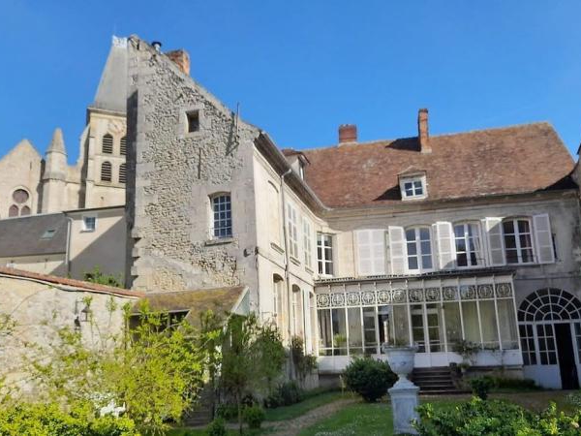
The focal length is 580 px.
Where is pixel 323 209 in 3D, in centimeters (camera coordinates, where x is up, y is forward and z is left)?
(29, 2049, -117)

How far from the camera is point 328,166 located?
23560 mm

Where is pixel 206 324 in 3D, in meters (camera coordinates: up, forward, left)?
(-1.98, 10.94, 1.57)

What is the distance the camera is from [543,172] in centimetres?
2010

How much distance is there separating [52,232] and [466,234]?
19487mm

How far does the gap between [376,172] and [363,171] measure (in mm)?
528

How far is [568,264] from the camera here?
18.9 m

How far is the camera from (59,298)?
1103 cm

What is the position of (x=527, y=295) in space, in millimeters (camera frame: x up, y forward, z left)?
(-2513, 18945, -7729)

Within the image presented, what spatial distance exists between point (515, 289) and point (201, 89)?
38.8 feet

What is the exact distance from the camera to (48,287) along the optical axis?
35.6 ft

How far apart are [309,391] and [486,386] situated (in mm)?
5689

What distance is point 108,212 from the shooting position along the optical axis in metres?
22.2

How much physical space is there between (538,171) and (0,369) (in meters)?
17.7

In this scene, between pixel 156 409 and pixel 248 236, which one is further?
pixel 248 236

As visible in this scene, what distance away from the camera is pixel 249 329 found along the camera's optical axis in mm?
10503

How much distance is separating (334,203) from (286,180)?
156 inches

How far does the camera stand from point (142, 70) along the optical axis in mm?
17090

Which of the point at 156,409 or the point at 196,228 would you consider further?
the point at 196,228

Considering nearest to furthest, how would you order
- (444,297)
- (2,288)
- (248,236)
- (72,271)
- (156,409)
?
1. (156,409)
2. (2,288)
3. (248,236)
4. (444,297)
5. (72,271)

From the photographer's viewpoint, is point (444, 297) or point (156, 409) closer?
point (156, 409)

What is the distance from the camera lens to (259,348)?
10.3m

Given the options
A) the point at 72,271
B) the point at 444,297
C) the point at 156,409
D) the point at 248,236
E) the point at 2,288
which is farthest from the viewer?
the point at 72,271
